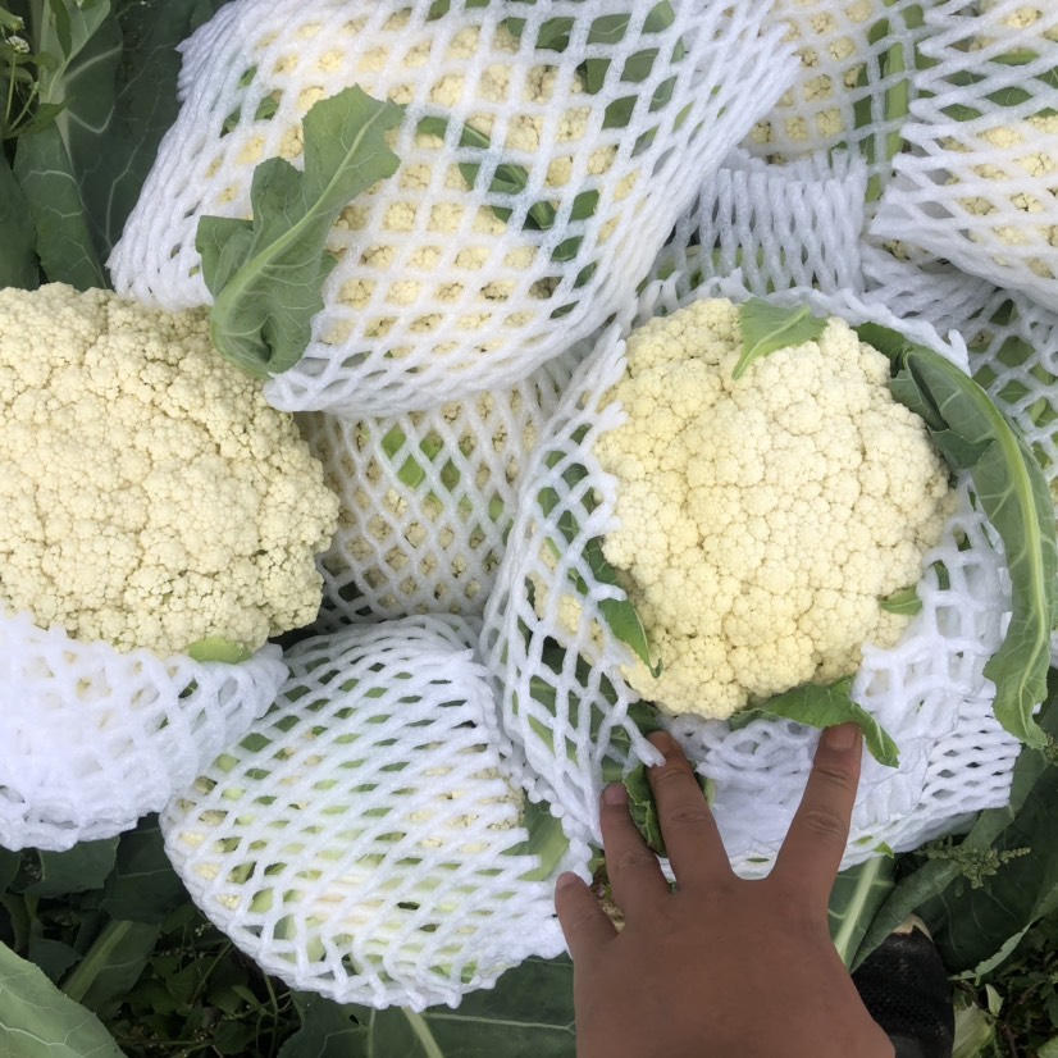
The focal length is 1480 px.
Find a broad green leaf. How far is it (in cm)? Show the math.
Location: (291, 233)
Opposite edges: (227, 356), (365, 95)
Apparent span = sqrt((365 - 227)^2 + (356 - 95)^2) = 295 px
Physical span: about 10.7 cm
Depth = focal length * physical span / apparent span = 1480 * 10.7 / 295 = 53.7 cm
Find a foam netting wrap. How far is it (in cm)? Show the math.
Location: (753, 752)
Opposite edges: (502, 578), (1015, 747)
Apparent span = sqrt((1015 - 502)^2 + (747 - 578)^2) = 540 px
Physical span: about 21.4 cm
Depth = focal length * physical span / apparent span = 1480 * 21.4 / 540 = 58.7 cm
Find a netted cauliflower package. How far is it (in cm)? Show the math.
Location: (789, 629)
Opposite edges: (523, 491), (1015, 737)
Apparent span = sqrt((1015 - 523)^2 + (737 - 491)^2) = 550 px
Physical span: about 21.1 cm
Depth = focal length * physical span / apparent span = 1480 * 21.1 / 550 = 56.8 cm
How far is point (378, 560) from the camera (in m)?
0.66
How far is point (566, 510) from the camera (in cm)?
57.9
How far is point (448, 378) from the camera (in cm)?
59.5
